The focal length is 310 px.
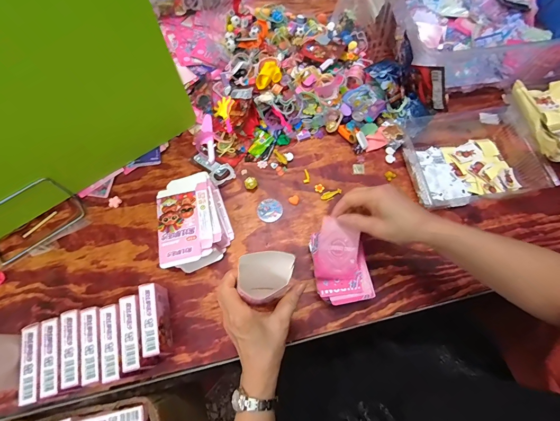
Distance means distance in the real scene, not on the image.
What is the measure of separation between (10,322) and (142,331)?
240 millimetres

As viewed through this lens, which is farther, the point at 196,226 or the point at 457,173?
the point at 457,173

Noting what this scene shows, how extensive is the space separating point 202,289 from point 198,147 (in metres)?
0.26

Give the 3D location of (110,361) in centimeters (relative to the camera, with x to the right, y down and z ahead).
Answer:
(-21.7, 19.2, 40.0)

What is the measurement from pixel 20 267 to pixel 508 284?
716 millimetres

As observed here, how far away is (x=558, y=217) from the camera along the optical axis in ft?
1.70

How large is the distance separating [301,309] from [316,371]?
0.12 metres

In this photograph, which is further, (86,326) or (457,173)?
(457,173)

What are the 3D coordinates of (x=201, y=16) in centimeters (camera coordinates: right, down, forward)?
(-18.0, -44.2, 71.5)

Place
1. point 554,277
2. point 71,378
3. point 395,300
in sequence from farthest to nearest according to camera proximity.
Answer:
point 395,300, point 71,378, point 554,277

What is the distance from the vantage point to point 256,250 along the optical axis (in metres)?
0.51

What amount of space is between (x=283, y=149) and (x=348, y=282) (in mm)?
276

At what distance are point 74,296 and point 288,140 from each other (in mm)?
447

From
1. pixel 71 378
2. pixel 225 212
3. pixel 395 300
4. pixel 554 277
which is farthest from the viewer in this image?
pixel 225 212

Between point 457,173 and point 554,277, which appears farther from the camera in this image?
point 457,173

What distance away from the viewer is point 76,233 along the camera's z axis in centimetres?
54.1

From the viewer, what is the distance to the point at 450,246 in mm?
387

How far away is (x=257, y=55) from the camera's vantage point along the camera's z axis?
25.34 inches

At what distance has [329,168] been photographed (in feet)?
1.88

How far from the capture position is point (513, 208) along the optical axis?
533 mm

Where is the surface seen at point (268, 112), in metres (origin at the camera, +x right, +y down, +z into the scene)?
(-0.023, -0.191, 0.609)

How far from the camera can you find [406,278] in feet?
1.60

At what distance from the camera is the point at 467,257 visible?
1.261 feet
